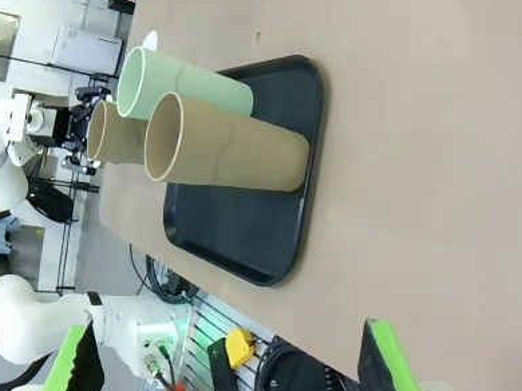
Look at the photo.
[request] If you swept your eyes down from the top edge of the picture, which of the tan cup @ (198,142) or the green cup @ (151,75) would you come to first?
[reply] the green cup
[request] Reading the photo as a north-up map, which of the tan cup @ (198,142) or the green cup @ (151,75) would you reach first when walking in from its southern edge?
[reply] the tan cup
